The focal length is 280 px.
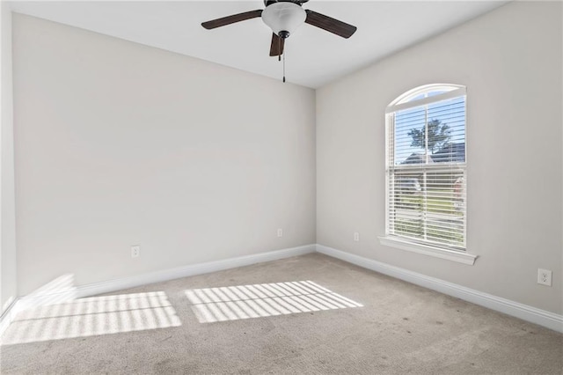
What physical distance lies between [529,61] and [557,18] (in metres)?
0.30

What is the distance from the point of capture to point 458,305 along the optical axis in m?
2.56

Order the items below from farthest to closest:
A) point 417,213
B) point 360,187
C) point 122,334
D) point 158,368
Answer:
point 360,187 > point 417,213 > point 122,334 > point 158,368

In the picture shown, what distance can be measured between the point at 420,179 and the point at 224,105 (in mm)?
2516

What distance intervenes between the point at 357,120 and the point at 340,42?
3.60 ft

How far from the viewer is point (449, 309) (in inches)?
98.1

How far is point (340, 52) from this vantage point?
3.21 metres

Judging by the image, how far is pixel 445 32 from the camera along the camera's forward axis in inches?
109

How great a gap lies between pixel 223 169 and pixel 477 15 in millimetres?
3029

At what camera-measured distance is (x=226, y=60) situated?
344 centimetres

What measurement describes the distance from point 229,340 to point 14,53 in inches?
120

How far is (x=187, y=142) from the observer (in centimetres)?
335

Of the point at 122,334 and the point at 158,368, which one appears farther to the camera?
the point at 122,334

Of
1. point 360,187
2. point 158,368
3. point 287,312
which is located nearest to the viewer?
point 158,368

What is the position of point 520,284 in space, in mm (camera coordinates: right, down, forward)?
(1983, 807, 2336)

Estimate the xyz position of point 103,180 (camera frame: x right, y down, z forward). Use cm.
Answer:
(-180, -8, 285)

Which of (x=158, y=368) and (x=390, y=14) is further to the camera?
(x=390, y=14)

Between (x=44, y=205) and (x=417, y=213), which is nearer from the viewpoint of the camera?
(x=44, y=205)

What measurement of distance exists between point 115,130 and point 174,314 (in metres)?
1.92

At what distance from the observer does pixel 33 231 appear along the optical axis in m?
2.54

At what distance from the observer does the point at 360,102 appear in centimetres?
374

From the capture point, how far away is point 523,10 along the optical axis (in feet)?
7.45

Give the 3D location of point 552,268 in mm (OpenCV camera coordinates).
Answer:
(2083, 627, 2166)
